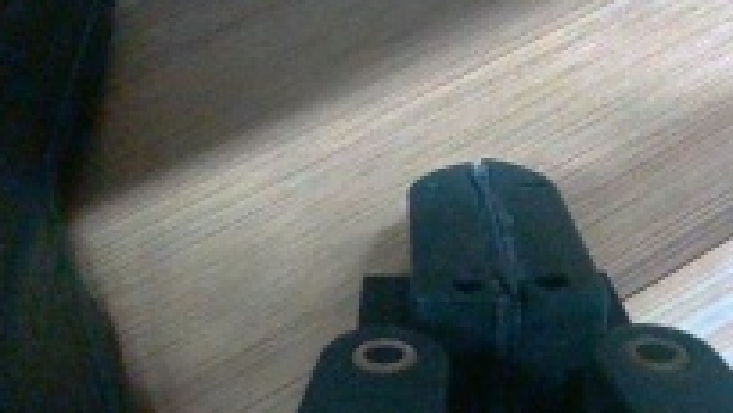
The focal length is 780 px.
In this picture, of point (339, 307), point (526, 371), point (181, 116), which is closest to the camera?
point (526, 371)

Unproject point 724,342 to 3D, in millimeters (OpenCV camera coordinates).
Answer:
(49, 19, 104)

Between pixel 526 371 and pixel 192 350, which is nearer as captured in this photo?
pixel 526 371

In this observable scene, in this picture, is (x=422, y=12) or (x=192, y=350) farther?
(x=422, y=12)

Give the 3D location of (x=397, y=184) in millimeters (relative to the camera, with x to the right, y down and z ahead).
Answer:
(5, -3, 126)

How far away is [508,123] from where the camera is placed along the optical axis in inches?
5.08

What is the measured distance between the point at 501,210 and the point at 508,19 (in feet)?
0.210

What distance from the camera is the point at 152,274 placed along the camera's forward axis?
0.125m

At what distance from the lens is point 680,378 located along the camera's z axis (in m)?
0.067

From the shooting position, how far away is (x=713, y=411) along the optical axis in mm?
62

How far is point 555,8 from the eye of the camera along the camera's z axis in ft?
0.465

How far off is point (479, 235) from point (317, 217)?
45mm

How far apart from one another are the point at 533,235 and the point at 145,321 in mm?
65

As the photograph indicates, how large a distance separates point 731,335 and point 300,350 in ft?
0.193

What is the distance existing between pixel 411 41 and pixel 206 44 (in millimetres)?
40

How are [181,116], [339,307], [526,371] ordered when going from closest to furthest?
[526,371], [339,307], [181,116]

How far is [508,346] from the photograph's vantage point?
7.6cm

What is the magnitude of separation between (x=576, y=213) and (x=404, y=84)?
0.040 metres

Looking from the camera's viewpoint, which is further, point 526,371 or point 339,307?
point 339,307

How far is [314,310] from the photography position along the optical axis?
107 millimetres

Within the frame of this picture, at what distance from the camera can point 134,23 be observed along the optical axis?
0.518 feet

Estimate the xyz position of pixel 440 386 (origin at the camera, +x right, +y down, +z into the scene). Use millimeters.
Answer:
(6, 16, 67)

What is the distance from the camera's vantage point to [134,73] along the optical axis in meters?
0.150
